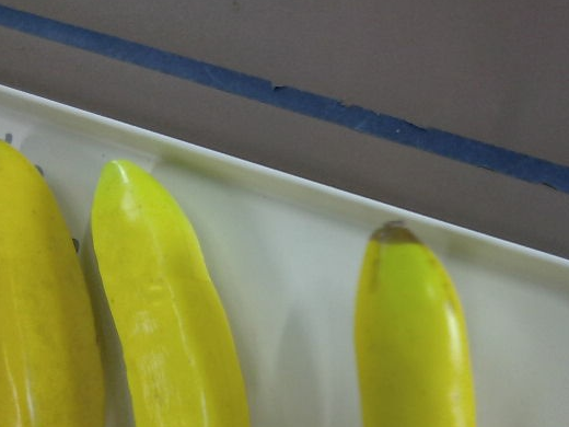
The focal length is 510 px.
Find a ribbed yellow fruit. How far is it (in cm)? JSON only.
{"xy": [415, 370], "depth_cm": 15.8}
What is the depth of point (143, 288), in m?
0.185
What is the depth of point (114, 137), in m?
0.223
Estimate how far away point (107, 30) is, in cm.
23.3
